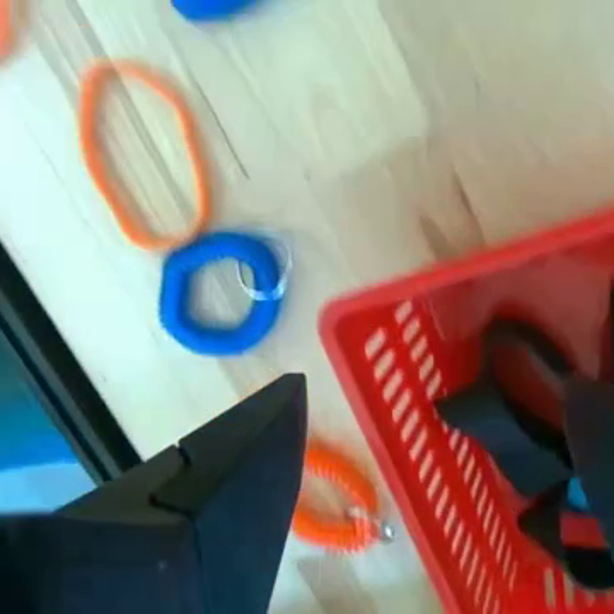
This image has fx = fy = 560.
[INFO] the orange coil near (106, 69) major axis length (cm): 6.8
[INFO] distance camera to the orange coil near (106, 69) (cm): 19.4
